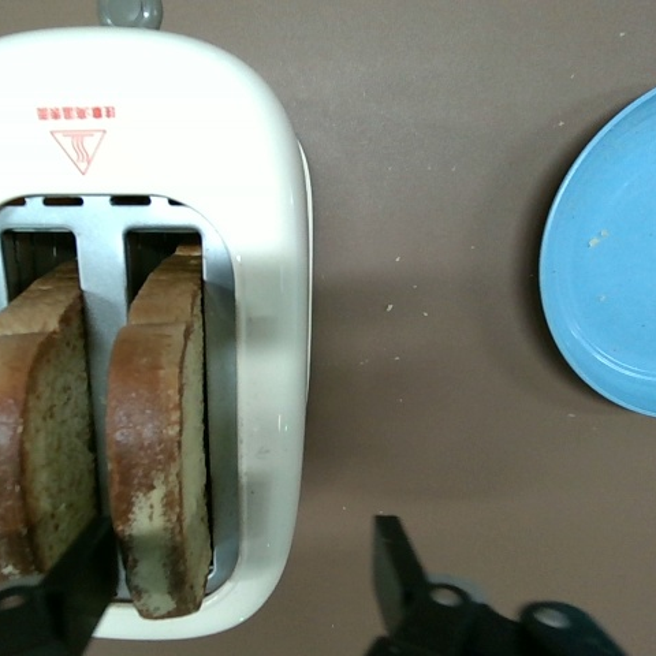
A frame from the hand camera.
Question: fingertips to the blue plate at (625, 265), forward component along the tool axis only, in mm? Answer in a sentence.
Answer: Moving straight along its axis, the tool tip reaches the level of the blue plate at (625, 265) after 153mm.

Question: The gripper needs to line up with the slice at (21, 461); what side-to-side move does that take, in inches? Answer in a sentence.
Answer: Lining my fingers up with the slice at (21, 461) takes a sideways move of 2in to the left.

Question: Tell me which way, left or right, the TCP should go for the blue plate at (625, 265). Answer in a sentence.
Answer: With respect to the fingers, the blue plate at (625, 265) is located on the right.

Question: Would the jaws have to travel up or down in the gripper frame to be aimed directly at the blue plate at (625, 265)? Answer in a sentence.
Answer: In the gripper's own frame, pointing straight at the blue plate at (625, 265) requires the gripper to move up.

